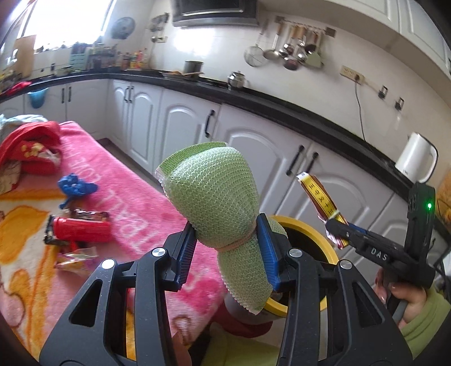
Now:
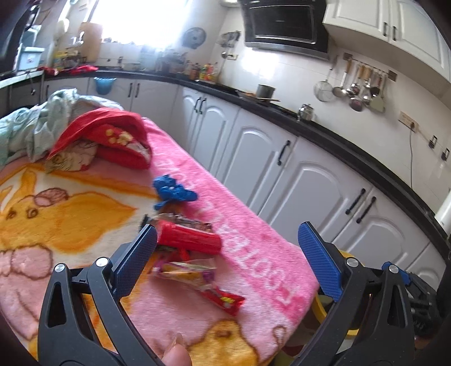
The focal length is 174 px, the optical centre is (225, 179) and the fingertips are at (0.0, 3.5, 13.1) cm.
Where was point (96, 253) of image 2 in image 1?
[23, 258]
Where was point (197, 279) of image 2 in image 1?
[82, 268]
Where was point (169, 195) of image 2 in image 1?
[70, 192]
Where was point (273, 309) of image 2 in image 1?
[172, 297]
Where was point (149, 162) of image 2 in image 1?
[59, 166]
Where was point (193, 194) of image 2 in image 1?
[94, 186]
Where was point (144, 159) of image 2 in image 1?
[53, 164]
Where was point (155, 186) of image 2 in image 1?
[60, 187]
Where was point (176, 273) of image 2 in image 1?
[65, 264]
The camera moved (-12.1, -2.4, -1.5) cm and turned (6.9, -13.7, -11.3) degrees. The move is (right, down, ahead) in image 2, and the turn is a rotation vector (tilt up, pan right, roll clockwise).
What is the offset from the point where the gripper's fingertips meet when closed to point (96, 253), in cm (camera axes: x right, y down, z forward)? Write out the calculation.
Match in image 1: (23, 258)
Lens distortion: significant, but it mostly cancels in the depth
With the camera's turn undone = (23, 258) rotated by (-6.9, 13.7, 11.3) degrees = (84, 233)
Shift in y = 233 - 253 = -20 px
Pixels from centre = 233 - 179 = 54 px
Depth = (focal length · move down - pixels from centre · move ahead) / shift = (174 · (-2.4) - 54 · (-1.5)) / (-20) = (-417.6 - (-81)) / (-20) = -336.6 / (-20) = 16.8 cm
Right of the camera ≈ -17.1 cm
Down from the camera ≈ 9.9 cm
From the fingertips = (right, down, depth) - fingertips = (-17.1, 9.9, 16.8) - (0.0, 3.5, 13.1) = (-17.1, 6.4, 3.7) cm
Between the fingers? no
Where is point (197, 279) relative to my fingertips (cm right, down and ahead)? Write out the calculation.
Match in image 1: (82, 268)
Lens distortion: too large to triangulate
Depth by eye ≈ 17.2 cm
Right of the camera ≈ -3.2 cm
Down from the camera ≈ 11.4 cm
From the fingertips = (right, down, depth) - fingertips = (-3.2, 11.4, 17.2) - (0.0, 3.5, 13.1) = (-3.2, 7.9, 4.1) cm
Between the fingers? no
